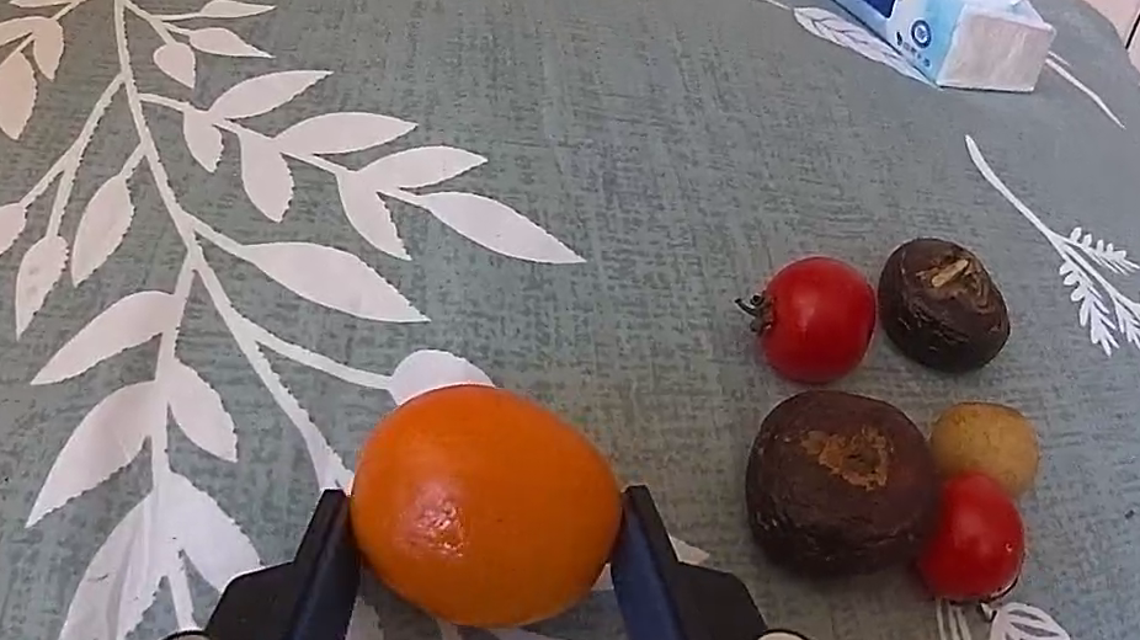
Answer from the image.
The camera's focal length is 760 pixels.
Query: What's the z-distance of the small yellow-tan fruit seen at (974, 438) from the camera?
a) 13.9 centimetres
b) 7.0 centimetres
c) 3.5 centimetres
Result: a) 13.9 centimetres
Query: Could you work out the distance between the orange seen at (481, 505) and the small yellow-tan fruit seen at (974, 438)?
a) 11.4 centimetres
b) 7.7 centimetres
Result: a) 11.4 centimetres
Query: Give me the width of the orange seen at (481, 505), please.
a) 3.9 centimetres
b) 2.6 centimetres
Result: a) 3.9 centimetres
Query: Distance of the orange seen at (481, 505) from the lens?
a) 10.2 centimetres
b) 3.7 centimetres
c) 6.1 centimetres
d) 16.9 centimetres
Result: a) 10.2 centimetres
